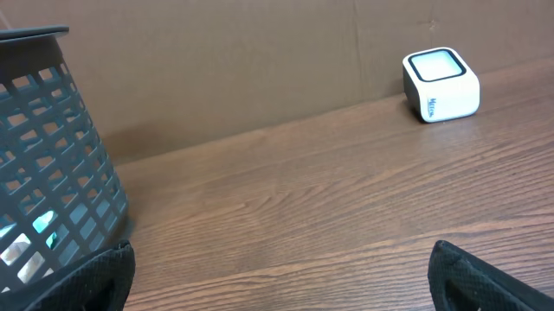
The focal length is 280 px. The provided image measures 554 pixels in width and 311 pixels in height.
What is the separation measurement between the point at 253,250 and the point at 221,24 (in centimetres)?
43.5

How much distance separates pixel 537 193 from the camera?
297 mm

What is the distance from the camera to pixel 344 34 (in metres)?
0.56

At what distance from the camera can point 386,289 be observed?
0.816 ft

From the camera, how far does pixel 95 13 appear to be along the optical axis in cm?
53.5

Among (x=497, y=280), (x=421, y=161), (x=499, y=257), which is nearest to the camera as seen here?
(x=497, y=280)

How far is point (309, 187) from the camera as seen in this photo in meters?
0.40

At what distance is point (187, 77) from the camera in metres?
0.59

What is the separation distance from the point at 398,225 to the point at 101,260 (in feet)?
0.97

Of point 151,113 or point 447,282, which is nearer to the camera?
point 447,282

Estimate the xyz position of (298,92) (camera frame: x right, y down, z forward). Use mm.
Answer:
(43, -140, 609)

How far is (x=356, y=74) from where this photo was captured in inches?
23.33

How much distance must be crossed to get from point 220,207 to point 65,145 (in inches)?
8.09

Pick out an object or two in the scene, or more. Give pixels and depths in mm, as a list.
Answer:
- brown cardboard wall (259,60): 577 mm
- basket (52,155): 286 mm
- scanner (440,85): 446 mm

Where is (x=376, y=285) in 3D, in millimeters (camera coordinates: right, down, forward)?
(90, 118, 255)

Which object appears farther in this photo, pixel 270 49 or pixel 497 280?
pixel 270 49

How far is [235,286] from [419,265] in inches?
9.77

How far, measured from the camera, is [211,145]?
24.45 inches
